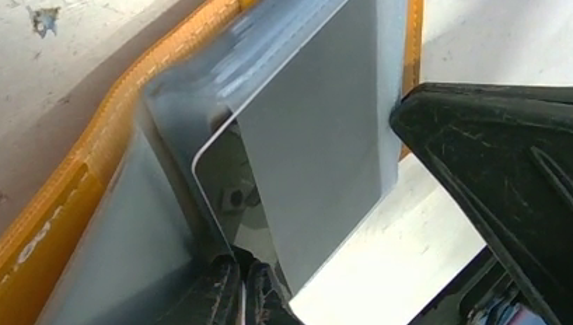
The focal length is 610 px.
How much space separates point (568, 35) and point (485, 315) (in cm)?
20.8

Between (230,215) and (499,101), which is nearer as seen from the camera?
(230,215)

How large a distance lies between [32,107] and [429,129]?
105mm

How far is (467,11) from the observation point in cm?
20.4

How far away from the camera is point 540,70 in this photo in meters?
0.288

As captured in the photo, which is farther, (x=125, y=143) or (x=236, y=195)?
(x=236, y=195)

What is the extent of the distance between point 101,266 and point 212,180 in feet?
0.088

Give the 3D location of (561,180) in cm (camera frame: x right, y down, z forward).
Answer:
(7.0, 0.5, 15.7)

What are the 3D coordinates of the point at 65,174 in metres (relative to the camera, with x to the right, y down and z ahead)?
(-0.038, 0.002, 0.103)

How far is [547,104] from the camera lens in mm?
157

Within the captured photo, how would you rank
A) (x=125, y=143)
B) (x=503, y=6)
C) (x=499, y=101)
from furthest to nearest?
1. (x=503, y=6)
2. (x=499, y=101)
3. (x=125, y=143)

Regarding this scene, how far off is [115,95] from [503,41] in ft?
0.585

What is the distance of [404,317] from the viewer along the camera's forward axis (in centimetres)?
30.8

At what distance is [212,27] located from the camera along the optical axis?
116 millimetres

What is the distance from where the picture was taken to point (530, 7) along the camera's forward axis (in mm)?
244

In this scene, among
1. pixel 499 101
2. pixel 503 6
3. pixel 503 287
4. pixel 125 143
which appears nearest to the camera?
pixel 125 143

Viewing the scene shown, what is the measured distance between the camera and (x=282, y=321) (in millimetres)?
99

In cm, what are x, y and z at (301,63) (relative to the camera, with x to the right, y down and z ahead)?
(0.3, -2.0, 12.7)

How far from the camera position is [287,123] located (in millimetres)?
131

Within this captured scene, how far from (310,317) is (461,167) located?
8.7 cm

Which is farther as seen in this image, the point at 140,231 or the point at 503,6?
the point at 503,6

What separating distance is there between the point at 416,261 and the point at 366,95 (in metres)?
0.147

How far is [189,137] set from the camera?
110 mm
